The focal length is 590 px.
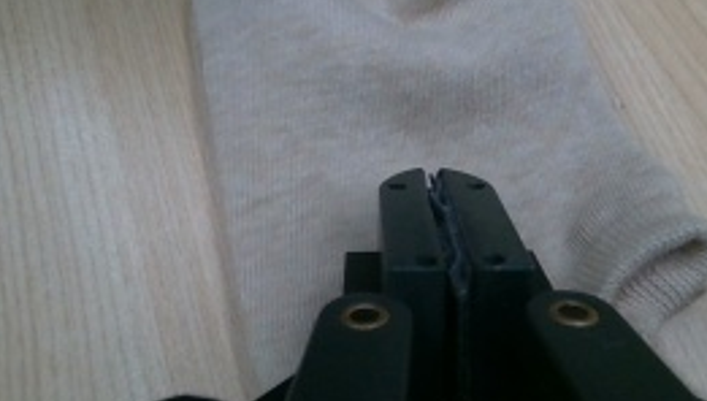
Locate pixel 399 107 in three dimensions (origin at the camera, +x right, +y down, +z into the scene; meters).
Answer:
(0.010, -0.020, 0.123)

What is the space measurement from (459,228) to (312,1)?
0.245 ft

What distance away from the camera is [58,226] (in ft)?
0.381

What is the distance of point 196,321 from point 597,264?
0.236 feet

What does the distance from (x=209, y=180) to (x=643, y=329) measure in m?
0.084

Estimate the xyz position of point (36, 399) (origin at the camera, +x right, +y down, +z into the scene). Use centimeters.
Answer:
(-5.5, 3.5, 10.6)

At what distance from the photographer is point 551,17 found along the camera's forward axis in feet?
0.418

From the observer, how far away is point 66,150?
121 millimetres

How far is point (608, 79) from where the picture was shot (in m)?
0.128

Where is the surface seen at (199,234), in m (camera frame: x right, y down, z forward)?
(-0.030, 0.006, 0.116)

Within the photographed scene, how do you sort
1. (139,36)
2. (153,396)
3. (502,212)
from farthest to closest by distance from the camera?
1. (139,36)
2. (153,396)
3. (502,212)

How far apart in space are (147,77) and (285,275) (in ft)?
0.173

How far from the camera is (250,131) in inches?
4.83

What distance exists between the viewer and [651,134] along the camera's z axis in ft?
0.405

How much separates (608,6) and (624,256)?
6.9cm

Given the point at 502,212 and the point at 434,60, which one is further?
the point at 434,60

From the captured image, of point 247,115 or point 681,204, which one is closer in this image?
point 681,204

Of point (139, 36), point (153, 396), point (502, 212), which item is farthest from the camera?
point (139, 36)

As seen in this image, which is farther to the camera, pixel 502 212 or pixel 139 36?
pixel 139 36

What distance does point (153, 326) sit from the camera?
4.33 inches

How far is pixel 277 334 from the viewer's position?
109 mm

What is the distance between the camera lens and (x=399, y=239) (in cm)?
7.6

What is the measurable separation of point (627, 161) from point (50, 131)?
0.372 ft
